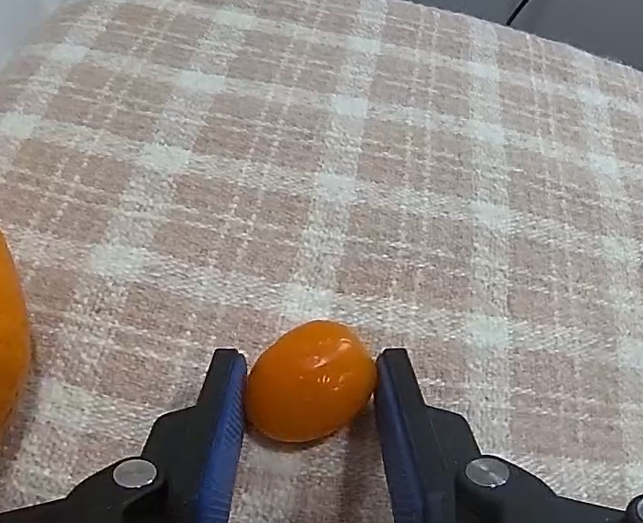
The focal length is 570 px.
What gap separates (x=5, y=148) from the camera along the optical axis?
0.497 feet

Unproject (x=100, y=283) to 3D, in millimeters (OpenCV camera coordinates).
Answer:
(-55, 6, 135)

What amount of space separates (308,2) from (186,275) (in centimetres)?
13.6

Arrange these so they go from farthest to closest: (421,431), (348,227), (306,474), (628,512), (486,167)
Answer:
(486,167) → (348,227) → (306,474) → (421,431) → (628,512)

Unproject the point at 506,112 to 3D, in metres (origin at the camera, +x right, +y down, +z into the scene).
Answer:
(0.069, -0.054, 0.197)

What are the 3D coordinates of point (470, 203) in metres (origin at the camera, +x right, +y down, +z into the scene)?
(0.045, -0.017, 0.168)

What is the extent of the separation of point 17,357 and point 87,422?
2.6 centimetres

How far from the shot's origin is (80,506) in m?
0.072

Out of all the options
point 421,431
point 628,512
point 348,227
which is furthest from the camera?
point 348,227

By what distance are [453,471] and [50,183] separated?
0.130 meters

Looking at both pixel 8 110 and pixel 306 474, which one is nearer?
pixel 306 474

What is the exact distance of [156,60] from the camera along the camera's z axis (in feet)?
0.600

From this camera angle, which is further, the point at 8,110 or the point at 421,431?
the point at 8,110

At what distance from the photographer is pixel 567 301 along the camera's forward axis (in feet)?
0.503

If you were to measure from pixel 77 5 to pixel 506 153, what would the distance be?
174mm

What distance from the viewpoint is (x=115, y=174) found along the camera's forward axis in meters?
0.153

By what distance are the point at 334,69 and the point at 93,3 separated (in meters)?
0.101

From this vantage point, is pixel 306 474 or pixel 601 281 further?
pixel 601 281

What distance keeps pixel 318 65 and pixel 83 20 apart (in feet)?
0.306

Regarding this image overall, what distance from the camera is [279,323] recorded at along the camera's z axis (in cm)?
13.7

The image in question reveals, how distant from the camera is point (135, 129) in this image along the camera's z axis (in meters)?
0.164

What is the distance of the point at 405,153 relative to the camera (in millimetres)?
175

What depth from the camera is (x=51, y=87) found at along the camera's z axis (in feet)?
0.552
